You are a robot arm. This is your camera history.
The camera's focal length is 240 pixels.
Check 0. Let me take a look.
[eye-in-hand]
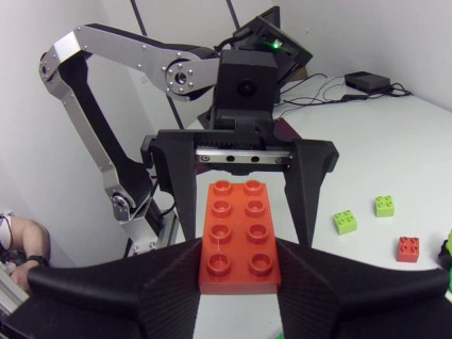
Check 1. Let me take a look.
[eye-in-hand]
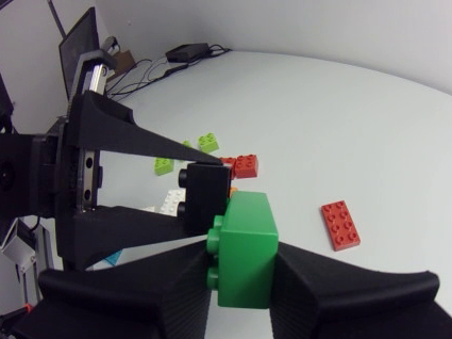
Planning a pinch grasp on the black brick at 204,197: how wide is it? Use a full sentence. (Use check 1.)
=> The width of the black brick at 204,197 is 19 mm.
